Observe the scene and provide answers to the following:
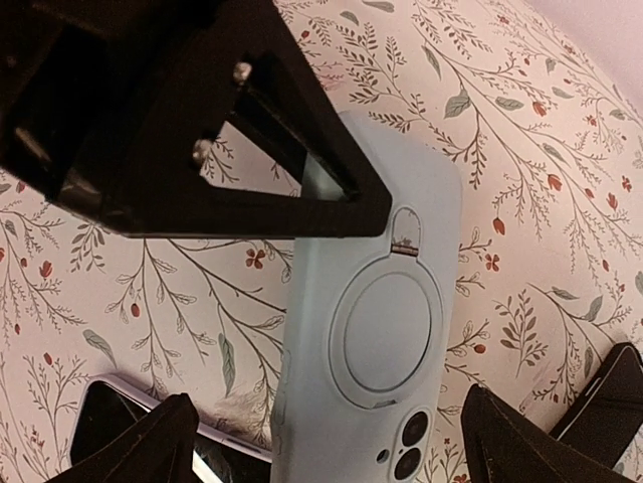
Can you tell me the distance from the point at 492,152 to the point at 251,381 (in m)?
0.22

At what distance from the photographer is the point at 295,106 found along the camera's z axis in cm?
8.4

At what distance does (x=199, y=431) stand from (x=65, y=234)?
0.509 ft

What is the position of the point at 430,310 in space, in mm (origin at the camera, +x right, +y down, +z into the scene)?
(42, 27, 127)

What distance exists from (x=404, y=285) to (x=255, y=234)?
66 mm

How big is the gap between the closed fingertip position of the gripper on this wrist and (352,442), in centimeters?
2.4

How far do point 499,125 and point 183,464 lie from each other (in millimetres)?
284

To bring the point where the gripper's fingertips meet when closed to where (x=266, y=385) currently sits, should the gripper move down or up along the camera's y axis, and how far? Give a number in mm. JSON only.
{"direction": "down", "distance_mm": 27}

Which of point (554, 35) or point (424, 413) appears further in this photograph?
point (554, 35)

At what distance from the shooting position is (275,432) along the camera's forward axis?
0.10 metres

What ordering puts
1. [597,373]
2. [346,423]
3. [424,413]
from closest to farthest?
[346,423] < [424,413] < [597,373]

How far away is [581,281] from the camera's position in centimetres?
20.3

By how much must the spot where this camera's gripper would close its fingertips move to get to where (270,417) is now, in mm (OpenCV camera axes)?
(-19, 6, 8)

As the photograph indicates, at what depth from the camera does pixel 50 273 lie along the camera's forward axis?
180 mm

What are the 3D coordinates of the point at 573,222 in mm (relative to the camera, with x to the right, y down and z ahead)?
(193, -13, 216)

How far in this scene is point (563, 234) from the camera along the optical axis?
0.21 m

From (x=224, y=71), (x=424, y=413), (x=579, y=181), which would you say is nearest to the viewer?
(x=224, y=71)

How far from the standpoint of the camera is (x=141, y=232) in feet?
0.18

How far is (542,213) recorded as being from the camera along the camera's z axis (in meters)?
0.22

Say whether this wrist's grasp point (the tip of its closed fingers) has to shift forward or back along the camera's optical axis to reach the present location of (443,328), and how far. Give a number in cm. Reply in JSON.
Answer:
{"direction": "forward", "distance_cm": 3.9}

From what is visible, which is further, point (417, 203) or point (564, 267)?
point (564, 267)

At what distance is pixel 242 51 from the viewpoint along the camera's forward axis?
2.53 inches

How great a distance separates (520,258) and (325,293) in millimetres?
167

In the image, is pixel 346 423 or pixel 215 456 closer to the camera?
pixel 346 423

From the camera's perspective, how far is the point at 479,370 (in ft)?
0.60

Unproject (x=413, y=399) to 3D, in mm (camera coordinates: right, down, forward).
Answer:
(35, 63, 122)

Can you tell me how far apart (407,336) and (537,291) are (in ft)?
0.45
